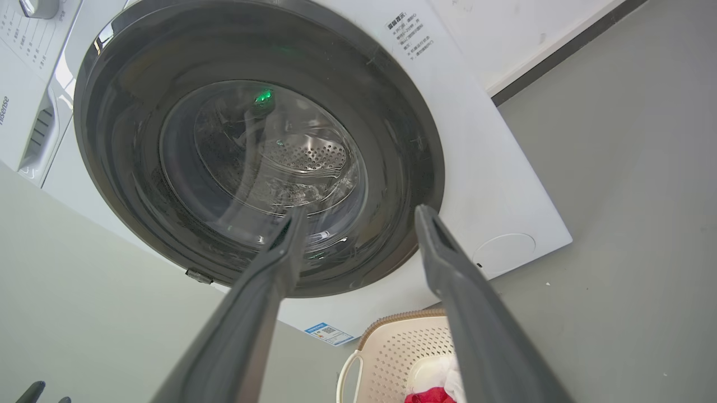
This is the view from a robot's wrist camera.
line length point (354, 149) to the basket @ (403, 347): 0.436 metres.
dist point (523, 163) to point (636, 31): 0.725 metres.
less depth (point (523, 163) vs point (591, 284)): Point (523, 163).
real distance point (591, 284) to point (515, 70): 0.709 metres.
straight-line distance point (434, 172) to point (252, 329): 0.316 metres.
